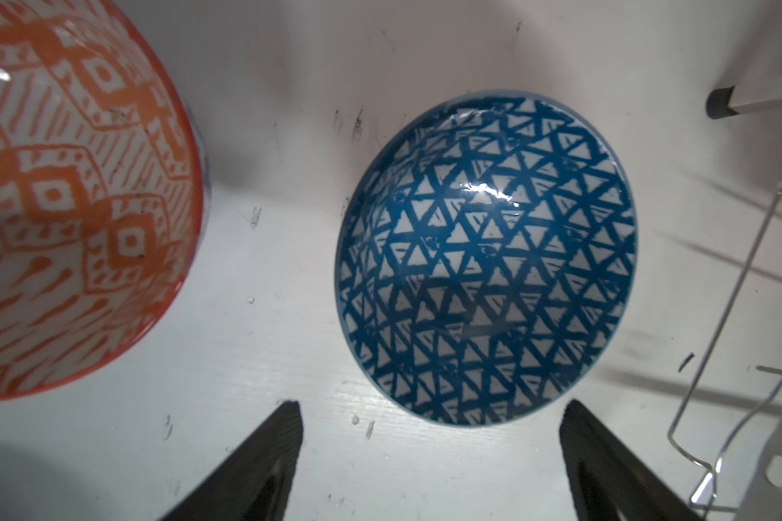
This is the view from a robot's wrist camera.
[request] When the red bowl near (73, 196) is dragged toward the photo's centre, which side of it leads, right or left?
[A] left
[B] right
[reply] B
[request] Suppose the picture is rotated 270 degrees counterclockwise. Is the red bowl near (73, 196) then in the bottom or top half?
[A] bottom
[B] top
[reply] B
